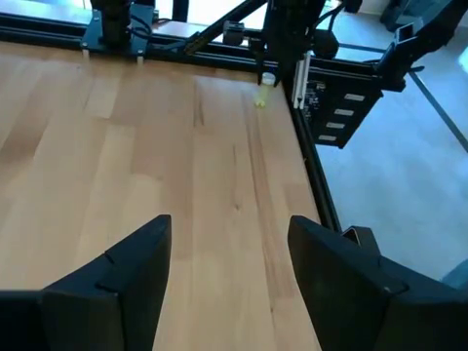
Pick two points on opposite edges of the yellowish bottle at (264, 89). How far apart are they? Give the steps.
Real span ~ 6.5 cm
Endpoints: (259, 106), (270, 73)
Span in pixels = sqrt((270 - 259)**2 + (106 - 73)**2) = 35 px
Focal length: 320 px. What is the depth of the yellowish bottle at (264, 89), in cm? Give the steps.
Depth = focal length * real span / span in pixels = 320 * 6.5 / 35 = 59.4 cm
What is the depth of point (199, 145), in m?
0.521
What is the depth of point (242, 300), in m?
0.374
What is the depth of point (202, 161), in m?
0.502
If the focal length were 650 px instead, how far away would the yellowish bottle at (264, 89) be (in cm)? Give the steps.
Depth = focal length * real span / span in pixels = 650 * 6.5 / 35 = 120.7 cm
